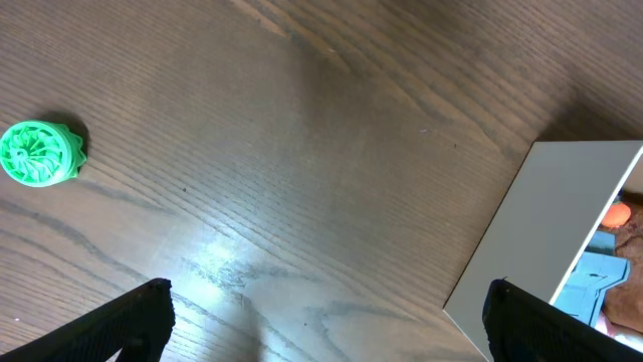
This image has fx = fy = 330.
When the gripper slides sideways to push the round green toy, which side of the gripper trails, right or left, from the camera's view?
Answer:
right
If the round green toy were removed, would the number of items to the right of the gripper, from the camera's view, go down?
Answer:
no
